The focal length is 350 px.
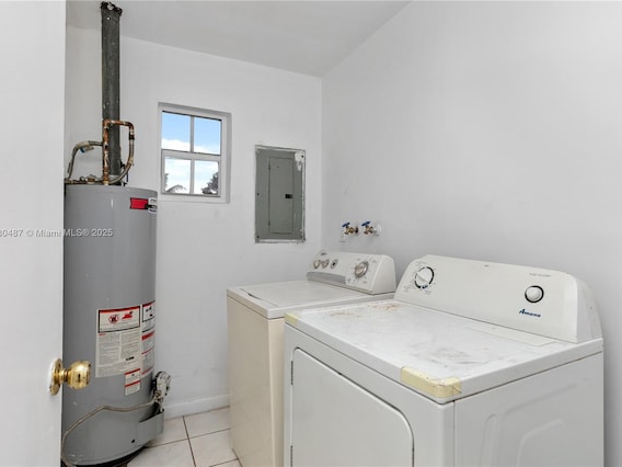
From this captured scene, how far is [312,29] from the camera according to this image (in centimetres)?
220

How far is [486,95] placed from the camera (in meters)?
1.51

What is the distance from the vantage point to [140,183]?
234 centimetres

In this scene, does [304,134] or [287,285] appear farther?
[304,134]

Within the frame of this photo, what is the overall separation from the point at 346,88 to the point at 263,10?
30.5 inches

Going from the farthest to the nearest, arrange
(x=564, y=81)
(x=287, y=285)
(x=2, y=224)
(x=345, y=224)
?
(x=345, y=224), (x=287, y=285), (x=564, y=81), (x=2, y=224)

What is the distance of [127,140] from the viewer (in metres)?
2.28

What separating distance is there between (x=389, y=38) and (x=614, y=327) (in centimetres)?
186

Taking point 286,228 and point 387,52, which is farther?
point 286,228

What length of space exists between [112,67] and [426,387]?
7.55 feet

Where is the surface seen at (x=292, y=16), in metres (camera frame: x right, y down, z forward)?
(-0.10, -1.28, 2.09)

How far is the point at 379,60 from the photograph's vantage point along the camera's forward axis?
2.19 metres

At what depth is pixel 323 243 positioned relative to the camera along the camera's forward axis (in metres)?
2.84

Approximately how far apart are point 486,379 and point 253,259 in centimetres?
207

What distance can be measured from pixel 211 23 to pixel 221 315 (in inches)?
75.0

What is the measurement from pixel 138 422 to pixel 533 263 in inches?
82.0

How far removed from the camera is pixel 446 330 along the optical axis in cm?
108

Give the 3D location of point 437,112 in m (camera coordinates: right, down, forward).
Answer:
(0.64, -0.61, 1.76)

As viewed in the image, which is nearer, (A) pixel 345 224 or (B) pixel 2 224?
(B) pixel 2 224

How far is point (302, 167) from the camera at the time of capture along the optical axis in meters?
2.84

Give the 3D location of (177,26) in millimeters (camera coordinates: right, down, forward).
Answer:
(-814, -1267, 2190)

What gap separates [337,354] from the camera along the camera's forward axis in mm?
992

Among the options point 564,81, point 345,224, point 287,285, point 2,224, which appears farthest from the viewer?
point 345,224
